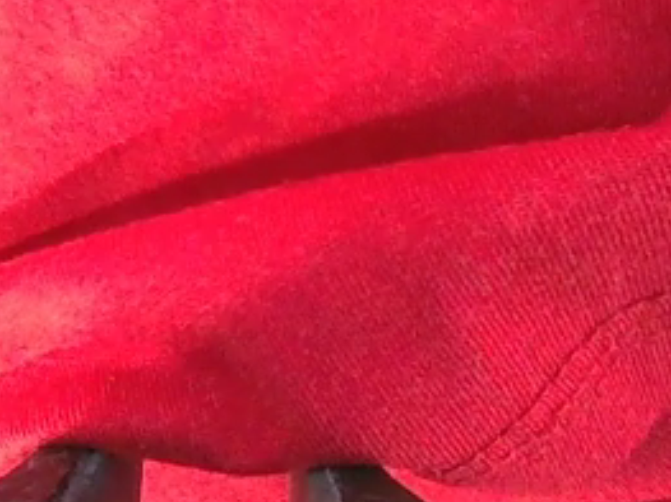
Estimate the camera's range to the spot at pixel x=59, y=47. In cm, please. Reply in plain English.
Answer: Somewhere near 12.4 cm.
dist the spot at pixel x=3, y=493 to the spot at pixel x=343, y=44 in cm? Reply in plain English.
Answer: ~6.5 cm
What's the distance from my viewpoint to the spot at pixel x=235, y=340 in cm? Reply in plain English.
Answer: I'd estimate 12.1 cm.
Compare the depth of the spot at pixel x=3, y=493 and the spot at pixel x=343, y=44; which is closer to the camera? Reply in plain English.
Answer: That's the spot at pixel x=3, y=493.
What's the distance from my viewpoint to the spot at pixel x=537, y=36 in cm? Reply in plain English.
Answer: Close to 11.9 cm.
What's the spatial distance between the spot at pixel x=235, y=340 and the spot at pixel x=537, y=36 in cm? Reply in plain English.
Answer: They're about 5.0 cm apart.
